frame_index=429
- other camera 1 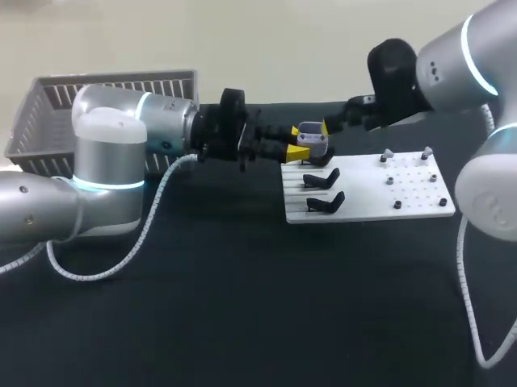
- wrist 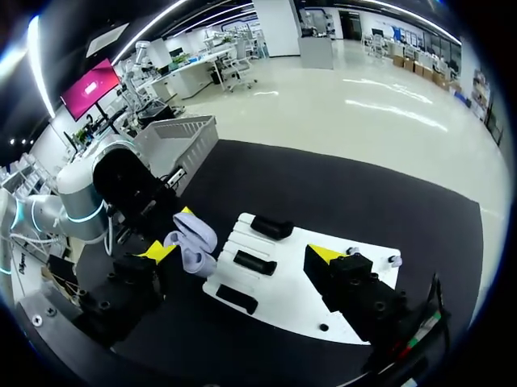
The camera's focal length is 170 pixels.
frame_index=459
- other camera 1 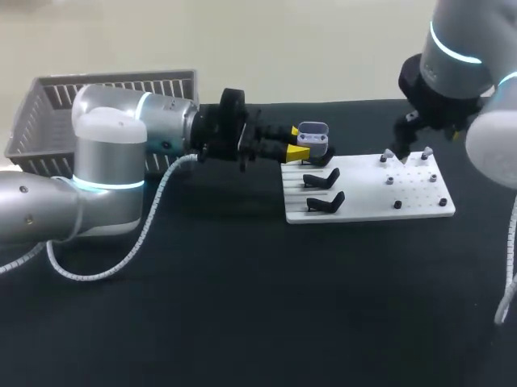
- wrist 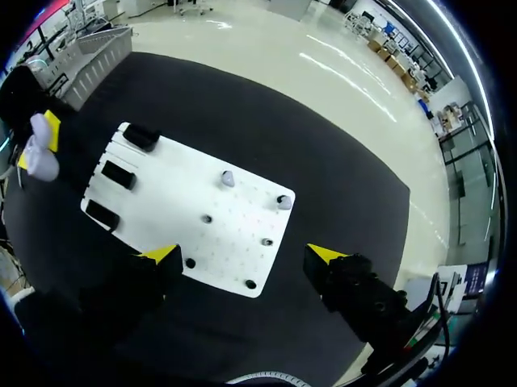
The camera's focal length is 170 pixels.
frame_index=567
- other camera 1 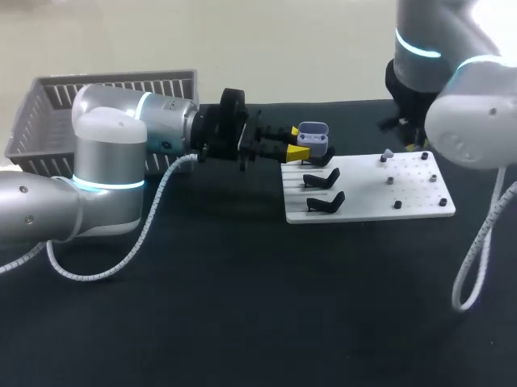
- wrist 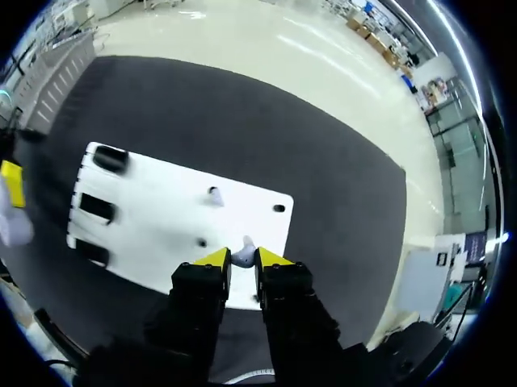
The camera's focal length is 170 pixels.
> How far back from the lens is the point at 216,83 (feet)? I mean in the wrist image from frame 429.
11.3 feet
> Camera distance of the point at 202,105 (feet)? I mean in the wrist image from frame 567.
0.7 feet
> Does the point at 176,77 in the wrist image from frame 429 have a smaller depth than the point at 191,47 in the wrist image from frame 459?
no
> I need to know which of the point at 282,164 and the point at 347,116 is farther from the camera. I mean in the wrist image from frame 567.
the point at 347,116
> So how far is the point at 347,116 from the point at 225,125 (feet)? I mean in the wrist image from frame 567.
0.9 feet
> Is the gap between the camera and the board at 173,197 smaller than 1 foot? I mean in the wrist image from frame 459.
yes
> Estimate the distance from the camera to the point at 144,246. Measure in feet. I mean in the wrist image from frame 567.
0.5 feet
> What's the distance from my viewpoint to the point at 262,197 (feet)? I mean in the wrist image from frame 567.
0.7 feet
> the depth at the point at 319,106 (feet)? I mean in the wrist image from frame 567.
0.9 feet
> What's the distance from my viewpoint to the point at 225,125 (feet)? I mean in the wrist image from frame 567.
0.7 feet
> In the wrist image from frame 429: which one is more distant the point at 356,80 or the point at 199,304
the point at 356,80
